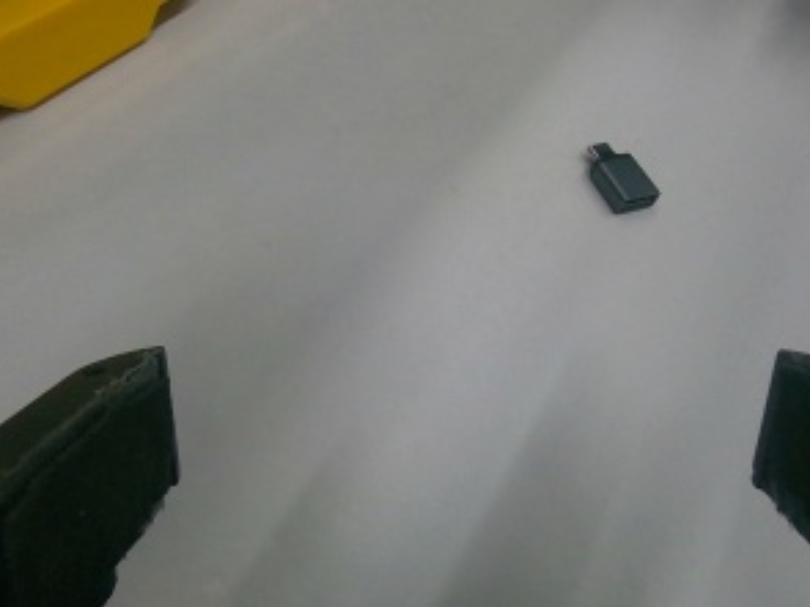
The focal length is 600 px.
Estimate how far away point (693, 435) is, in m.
0.15
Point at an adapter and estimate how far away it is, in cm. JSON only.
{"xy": [624, 185], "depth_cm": 18.2}
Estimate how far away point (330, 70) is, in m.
0.21
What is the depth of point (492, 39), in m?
0.23
